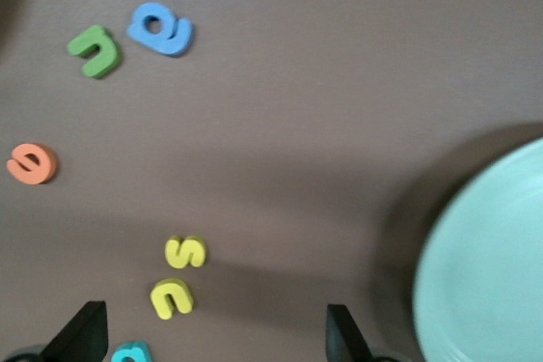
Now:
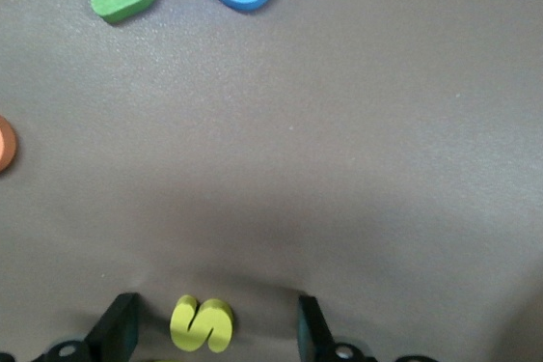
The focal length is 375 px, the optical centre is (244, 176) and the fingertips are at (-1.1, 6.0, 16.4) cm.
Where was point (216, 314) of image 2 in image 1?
[193, 244]
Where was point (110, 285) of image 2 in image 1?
[126, 236]
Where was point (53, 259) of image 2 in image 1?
[89, 226]
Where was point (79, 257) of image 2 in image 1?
[105, 222]
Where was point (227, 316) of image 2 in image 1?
[199, 244]
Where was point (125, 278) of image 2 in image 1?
[135, 231]
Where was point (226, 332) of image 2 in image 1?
[201, 254]
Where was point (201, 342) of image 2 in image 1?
[186, 262]
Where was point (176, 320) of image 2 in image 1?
[168, 251]
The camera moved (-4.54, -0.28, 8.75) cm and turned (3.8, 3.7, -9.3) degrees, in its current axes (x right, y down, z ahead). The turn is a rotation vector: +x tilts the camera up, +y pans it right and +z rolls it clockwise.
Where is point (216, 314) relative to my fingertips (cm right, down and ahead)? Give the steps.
In image 1: (193, 244)
Lens distortion: small
Without the rotation = (193, 244) rotated by (-3.8, -3.7, 9.3) degrees = (155, 259)
Disparity in x = 155 - 216 = -61 px
Pixels from centre = 155 - 244 = -89 px
Depth = (focal length × move right - pixels from centre × move ahead) / disparity = (375 × (-4.54) - (-89) × 8.75) / (-61) = (-1702.5 - (-778.75)) / (-61) = -923.75 / (-61) = 15.1 cm
Right of the camera = (x - centre x) × depth / focal length = (216 - 244) × 15.1 / 375 = -1.1 cm
Down from the camera = (y - centre y) × depth / focal length = (314 - 176) × 15.1 / 375 = 5.6 cm
From the fingertips = (right, down, depth) - fingertips = (-1.1, 5.6, 15.1) - (-1.1, 6.0, 16.4) = (0.0, -0.4, -1.3) cm
Between the fingers? yes
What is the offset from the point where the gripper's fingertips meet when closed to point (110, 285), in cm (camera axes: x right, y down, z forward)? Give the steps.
In image 1: (126, 236)
Lens distortion: small
Without the rotation = (126, 236) rotated by (-3.8, -3.7, 9.3) degrees = (87, 241)
Disparity in y = 241 - 285 = -44 px
Pixels from centre = 241 - 176 = 65 px
Depth = (focal length × move down - pixels from centre × move ahead) / disparity = (375 × (-0.28) - 65 × 8.75) / (-44) = (-105 - 568.75) / (-44) = -673.75 / (-44) = 15.3 cm
Right of the camera = (x - centre x) × depth / focal length = (110 - 244) × 15.3 / 375 = -5.5 cm
Down from the camera = (y - centre y) × depth / focal length = (285 - 176) × 15.3 / 375 = 4.4 cm
From the fingertips = (right, down, depth) - fingertips = (-5.5, 4.4, 15.3) - (-1.1, 6.0, 16.4) = (-4.4, -1.6, -1.1) cm
Between the fingers? maybe
